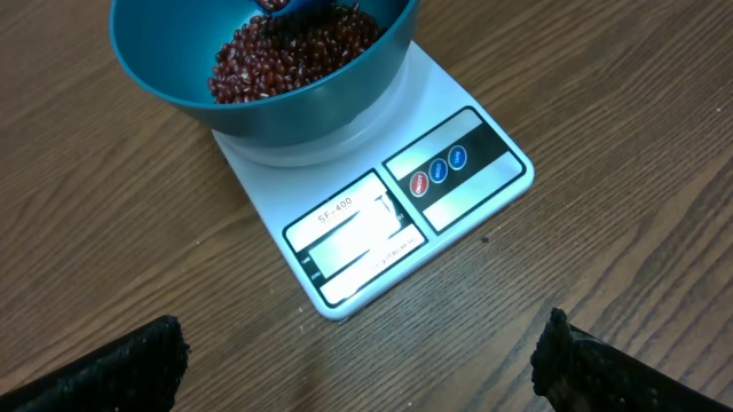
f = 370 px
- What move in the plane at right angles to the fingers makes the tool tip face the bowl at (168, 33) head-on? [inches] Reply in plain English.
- Translate 4.8 in to the left and 2.7 in up.
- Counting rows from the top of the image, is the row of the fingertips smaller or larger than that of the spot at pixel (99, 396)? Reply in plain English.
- The row number is smaller for the fingertips.
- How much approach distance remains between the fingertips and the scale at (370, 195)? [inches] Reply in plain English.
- Approx. 5.2 in.
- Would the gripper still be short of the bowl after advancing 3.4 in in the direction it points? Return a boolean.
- true
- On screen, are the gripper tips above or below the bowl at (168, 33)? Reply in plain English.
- The gripper tips appear below the bowl at (168, 33) in the photo.
